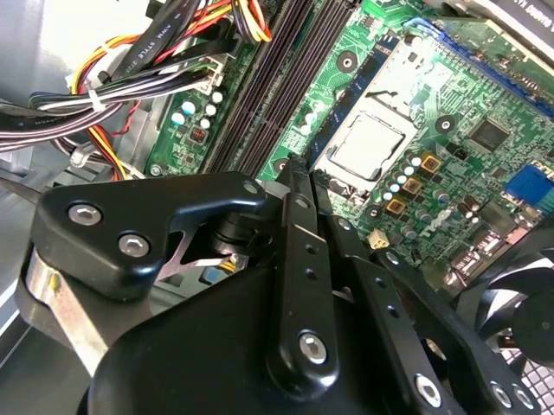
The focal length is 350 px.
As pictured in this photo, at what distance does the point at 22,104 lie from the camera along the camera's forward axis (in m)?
0.224

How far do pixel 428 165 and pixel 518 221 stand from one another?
0.072 m

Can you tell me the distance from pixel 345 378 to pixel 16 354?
0.214 m

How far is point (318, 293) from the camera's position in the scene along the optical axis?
0.078 m

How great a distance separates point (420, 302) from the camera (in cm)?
10.4

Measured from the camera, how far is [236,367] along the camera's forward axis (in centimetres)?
6.1

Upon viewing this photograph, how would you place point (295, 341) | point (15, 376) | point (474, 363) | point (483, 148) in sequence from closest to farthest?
point (295, 341) → point (474, 363) → point (15, 376) → point (483, 148)

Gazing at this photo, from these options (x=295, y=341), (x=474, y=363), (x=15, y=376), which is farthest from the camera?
(x=15, y=376)

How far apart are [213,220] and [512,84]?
0.623 ft

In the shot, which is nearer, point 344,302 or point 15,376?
point 344,302

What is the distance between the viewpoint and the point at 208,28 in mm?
159

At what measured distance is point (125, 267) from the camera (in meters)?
0.066

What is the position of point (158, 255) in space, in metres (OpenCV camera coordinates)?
(-0.025, 0.011, 0.072)

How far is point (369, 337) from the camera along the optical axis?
0.257ft

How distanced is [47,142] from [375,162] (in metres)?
0.192

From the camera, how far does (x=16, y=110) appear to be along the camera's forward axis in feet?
0.449

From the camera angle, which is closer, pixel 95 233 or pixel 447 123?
pixel 95 233

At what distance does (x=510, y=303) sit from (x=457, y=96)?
0.415 feet

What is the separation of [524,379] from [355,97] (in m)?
0.177

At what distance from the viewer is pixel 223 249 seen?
0.109 meters

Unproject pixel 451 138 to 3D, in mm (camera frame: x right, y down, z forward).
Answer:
(112, -43, 218)

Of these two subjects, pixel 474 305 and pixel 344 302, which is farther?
pixel 474 305

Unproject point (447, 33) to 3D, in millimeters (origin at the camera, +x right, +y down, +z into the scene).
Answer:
(86, -86, 169)
